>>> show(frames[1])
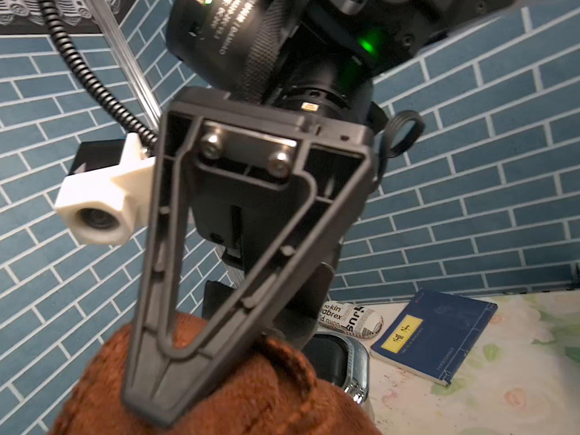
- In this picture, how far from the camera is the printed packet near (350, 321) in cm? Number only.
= 66.9
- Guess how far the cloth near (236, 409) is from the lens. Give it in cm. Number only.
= 7.4
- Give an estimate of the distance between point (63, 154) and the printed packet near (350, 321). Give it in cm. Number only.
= 69.4
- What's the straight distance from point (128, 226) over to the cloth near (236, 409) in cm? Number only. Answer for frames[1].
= 8.9
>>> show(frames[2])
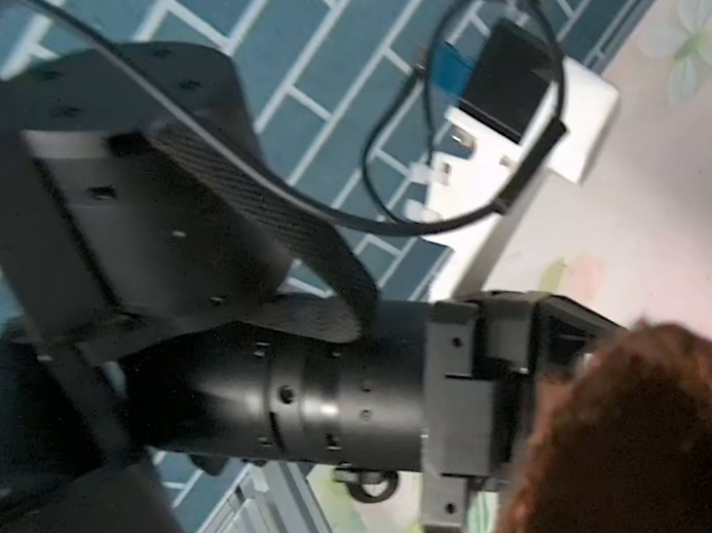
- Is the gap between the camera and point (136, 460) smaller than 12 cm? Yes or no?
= no
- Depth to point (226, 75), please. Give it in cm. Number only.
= 19.1
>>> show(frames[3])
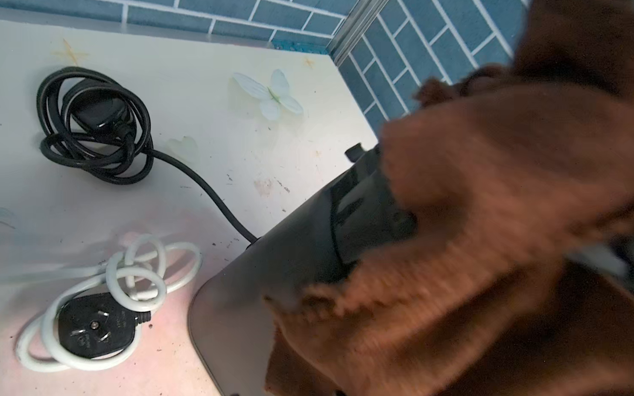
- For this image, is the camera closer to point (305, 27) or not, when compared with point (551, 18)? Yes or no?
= no
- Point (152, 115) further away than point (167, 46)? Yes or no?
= no
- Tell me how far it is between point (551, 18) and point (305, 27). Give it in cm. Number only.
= 55.5
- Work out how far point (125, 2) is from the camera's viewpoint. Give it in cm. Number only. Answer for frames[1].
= 70.6
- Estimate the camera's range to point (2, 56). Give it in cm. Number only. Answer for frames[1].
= 50.8
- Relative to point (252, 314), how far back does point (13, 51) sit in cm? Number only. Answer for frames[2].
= 24.7
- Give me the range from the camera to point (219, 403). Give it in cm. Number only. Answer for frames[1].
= 7.4
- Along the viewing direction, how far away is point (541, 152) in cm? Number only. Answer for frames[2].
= 19.1
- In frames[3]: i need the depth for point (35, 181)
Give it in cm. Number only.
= 21.3
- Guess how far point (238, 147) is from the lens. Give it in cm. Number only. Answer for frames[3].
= 36.2
